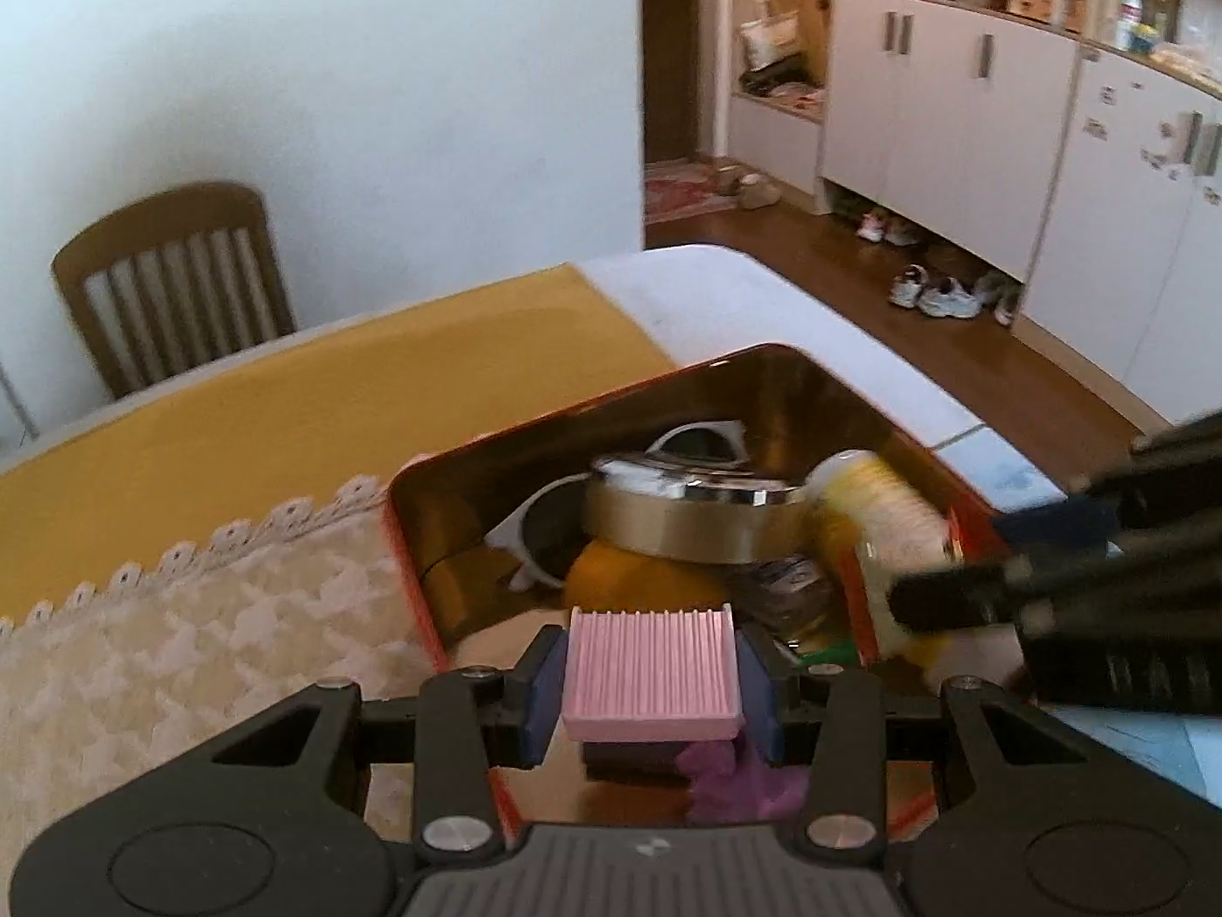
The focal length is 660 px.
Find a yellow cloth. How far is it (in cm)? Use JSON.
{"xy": [306, 400], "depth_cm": 35.0}
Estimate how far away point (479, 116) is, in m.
0.946
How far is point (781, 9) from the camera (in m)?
2.281
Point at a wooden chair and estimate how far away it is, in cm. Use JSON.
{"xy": [176, 276], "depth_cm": 80.0}
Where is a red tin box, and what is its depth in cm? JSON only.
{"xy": [403, 549], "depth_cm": 19.3}
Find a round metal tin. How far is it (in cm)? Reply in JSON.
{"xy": [692, 514], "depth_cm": 19.1}
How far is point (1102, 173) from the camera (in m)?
1.277
